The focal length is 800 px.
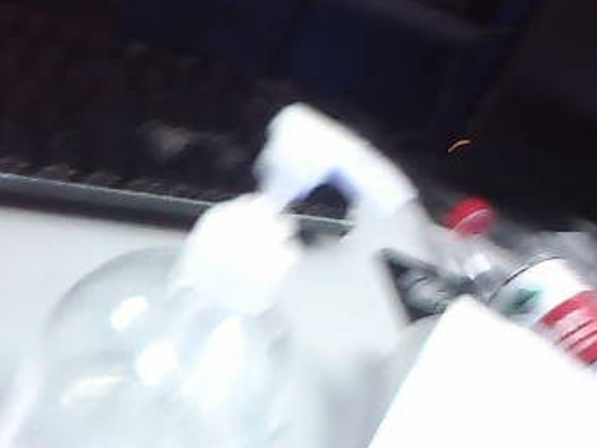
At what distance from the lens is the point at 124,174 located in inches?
17.32

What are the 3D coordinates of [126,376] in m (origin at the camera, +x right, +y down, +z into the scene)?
(-0.050, 0.044, 0.235)

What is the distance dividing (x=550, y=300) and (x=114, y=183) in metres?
0.301

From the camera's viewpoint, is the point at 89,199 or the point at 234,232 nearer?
the point at 234,232

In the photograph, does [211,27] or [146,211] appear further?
[211,27]

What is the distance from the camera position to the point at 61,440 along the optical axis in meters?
0.239

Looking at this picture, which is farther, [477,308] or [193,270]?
[477,308]

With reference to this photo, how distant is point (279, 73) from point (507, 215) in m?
0.259

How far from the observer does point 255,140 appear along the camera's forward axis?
527 millimetres

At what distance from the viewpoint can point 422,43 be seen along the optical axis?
0.806 m

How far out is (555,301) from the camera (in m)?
0.541

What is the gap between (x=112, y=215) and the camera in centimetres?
45.0

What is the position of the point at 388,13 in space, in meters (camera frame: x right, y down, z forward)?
(0.067, -0.156, 0.609)

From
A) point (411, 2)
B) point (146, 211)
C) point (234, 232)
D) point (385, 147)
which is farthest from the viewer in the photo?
point (385, 147)

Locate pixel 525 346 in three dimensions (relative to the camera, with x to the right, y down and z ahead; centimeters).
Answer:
(11.6, 6.2, 40.2)

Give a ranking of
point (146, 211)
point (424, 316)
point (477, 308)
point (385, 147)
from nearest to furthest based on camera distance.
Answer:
1. point (477, 308)
2. point (146, 211)
3. point (424, 316)
4. point (385, 147)

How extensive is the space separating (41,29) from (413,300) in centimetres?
29.1

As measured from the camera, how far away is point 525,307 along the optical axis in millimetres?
551

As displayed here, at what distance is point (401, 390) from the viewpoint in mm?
373

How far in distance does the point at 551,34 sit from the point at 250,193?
332mm

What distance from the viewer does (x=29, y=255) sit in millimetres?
394

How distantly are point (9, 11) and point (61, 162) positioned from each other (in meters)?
0.125

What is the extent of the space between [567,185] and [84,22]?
466mm
